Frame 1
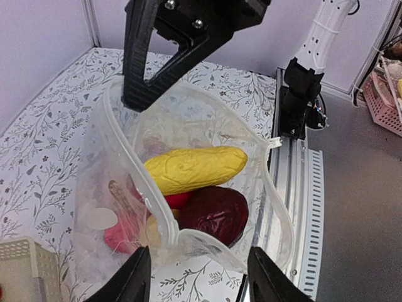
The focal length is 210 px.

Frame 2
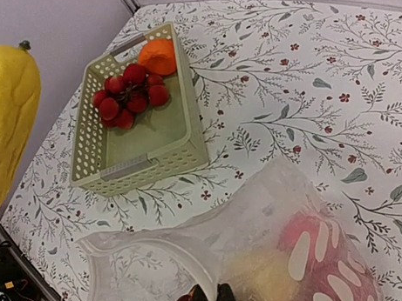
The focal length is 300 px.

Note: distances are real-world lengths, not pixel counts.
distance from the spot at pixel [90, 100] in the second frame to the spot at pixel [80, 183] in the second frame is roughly 19.9 centimetres
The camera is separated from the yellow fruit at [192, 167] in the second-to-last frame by 20.7 centimetres.
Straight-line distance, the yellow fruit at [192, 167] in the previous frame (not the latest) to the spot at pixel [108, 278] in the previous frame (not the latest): 24.5 centimetres.
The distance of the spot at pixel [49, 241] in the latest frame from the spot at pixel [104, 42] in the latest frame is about 57.3 centimetres.
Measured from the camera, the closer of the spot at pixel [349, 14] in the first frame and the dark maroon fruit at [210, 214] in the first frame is the dark maroon fruit at [210, 214] in the first frame.
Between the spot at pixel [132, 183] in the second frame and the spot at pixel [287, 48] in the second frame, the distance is 34.8 centimetres.
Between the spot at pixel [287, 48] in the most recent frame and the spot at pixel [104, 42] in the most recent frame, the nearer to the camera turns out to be the spot at pixel [287, 48] in the most recent frame.
